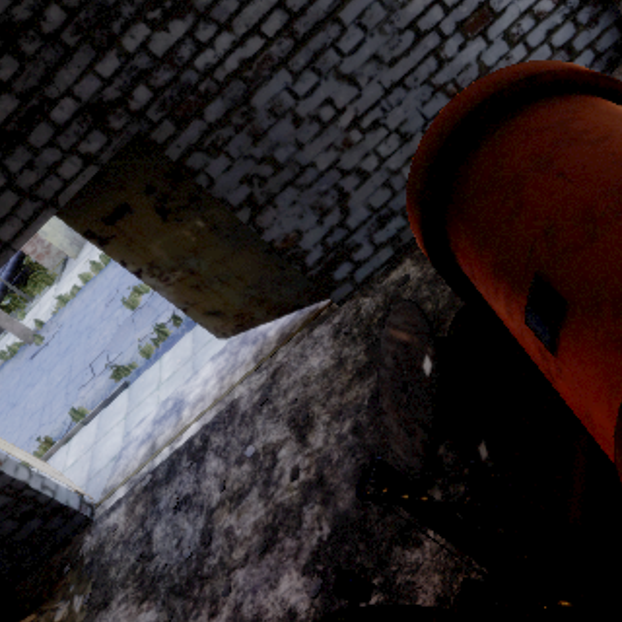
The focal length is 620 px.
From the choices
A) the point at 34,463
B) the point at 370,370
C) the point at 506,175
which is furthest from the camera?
the point at 34,463

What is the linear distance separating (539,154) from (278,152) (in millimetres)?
4066

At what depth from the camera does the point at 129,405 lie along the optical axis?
13.7 metres

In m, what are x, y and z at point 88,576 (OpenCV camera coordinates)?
(-3.33, 3.85, 10.03)

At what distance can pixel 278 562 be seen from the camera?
7382 mm

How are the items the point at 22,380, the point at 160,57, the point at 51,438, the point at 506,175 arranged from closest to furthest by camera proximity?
the point at 506,175 < the point at 160,57 < the point at 51,438 < the point at 22,380

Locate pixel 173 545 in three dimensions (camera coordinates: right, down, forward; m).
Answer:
(-1.89, 3.11, 9.15)

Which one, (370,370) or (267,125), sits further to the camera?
(370,370)

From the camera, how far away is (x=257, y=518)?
26.3 feet

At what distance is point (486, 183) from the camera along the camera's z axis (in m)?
4.96

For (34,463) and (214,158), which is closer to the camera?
(214,158)

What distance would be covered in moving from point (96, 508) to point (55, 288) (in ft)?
53.5

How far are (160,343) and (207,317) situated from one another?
383cm

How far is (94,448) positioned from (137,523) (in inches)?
162

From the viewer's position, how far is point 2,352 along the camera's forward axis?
77.5 feet

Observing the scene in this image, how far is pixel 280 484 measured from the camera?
8.07m

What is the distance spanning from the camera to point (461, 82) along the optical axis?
7801 millimetres

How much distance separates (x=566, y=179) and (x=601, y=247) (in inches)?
28.4

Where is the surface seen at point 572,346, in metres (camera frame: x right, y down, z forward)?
(1.59, 0.19, 3.88)

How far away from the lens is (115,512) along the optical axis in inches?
418

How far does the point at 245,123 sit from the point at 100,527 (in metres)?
7.00

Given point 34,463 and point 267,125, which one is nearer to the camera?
point 267,125

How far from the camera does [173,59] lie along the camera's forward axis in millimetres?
7058
